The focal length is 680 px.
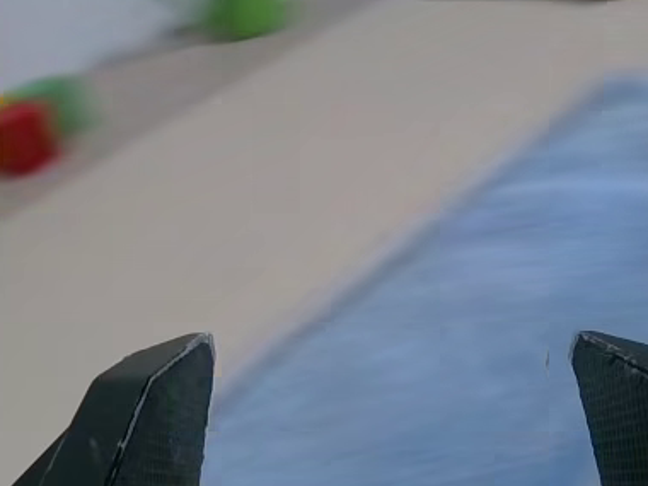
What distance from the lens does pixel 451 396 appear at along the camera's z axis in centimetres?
20.4

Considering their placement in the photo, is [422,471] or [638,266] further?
[638,266]

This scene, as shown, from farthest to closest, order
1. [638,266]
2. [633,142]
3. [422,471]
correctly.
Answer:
1. [633,142]
2. [638,266]
3. [422,471]

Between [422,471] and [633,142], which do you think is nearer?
[422,471]

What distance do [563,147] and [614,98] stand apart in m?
0.062

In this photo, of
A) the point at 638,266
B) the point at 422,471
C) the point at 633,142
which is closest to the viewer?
the point at 422,471

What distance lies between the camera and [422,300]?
249 millimetres

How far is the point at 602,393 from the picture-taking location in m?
0.092

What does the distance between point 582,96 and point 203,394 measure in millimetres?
335

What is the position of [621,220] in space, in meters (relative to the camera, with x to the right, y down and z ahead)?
(0.118, -0.009, 0.266)

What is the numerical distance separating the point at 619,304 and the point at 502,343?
4.3 cm

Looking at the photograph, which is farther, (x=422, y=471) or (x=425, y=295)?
(x=425, y=295)

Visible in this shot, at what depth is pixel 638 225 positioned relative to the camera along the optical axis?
26.0cm

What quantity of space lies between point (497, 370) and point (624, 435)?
127mm

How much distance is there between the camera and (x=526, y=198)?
11.64 inches

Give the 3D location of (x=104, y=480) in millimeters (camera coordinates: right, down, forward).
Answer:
(-21, 23, 63)

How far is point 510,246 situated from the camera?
268 mm

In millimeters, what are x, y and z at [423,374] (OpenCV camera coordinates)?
(32, 43, 216)

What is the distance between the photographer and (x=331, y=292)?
26.7 centimetres

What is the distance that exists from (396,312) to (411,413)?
2.02 inches

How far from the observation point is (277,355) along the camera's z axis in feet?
0.786

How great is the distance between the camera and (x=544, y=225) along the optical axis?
0.274 metres
